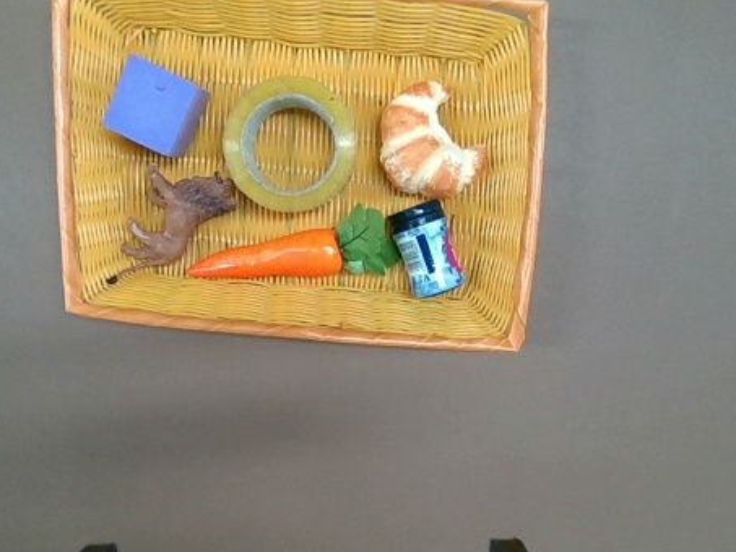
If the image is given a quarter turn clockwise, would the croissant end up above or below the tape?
below
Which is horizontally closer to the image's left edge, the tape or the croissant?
the tape
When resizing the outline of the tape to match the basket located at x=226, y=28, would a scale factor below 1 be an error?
yes
